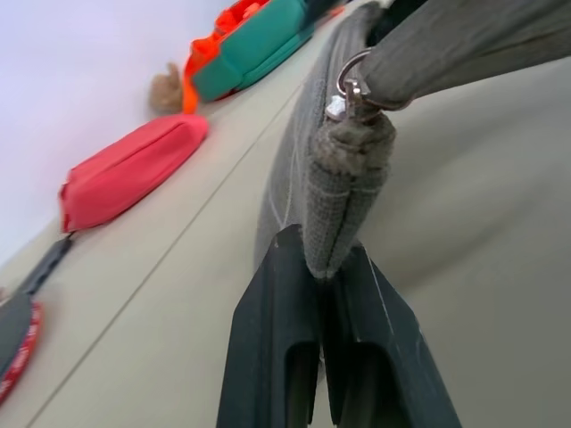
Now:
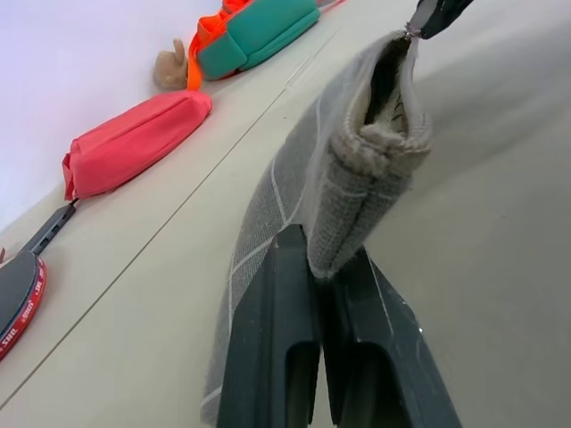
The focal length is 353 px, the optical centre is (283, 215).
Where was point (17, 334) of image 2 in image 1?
[10, 386]
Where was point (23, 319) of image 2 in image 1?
[15, 369]
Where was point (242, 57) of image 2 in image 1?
[237, 77]
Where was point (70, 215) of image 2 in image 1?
[67, 249]
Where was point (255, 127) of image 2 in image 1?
[254, 149]
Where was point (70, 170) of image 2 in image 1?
[67, 202]
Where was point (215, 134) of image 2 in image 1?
[213, 157]
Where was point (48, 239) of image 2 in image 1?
[45, 276]
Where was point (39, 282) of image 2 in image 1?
[33, 325]
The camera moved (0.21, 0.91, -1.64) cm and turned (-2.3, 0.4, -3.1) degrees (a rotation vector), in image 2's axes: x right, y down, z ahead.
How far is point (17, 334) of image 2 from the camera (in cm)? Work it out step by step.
In image 1: (10, 386)
Lens distortion: small
With the camera's turn undone = (10, 386) rotated by (2.3, -0.4, 3.1) degrees = (3, 355)
Parallax in y = 355 - 334 = 21 px
Pixels from centre = 355 - 215 = 140 px
Depth = (focal length · move down - pixels from centre · move ahead) / parallax = (353 · 0.91 - 140 · (-1.64)) / 21 = (321.23 - (-229.6)) / 21 = 550.83 / 21 = 26.2 cm
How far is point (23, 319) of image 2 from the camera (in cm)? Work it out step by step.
In image 1: (15, 369)
Lens distortion: small
With the camera's turn undone = (15, 369) rotated by (2.3, -0.4, 3.1) degrees = (8, 339)
Parallax in y = 339 - 319 = 20 px
Pixels from centre = 339 - 215 = 124 px
Depth = (focal length · move down - pixels from centre · move ahead) / parallax = (353 · 0.91 - 124 · (-1.64)) / 20 = (321.23 - (-203.36)) / 20 = 524.59 / 20 = 26.2 cm
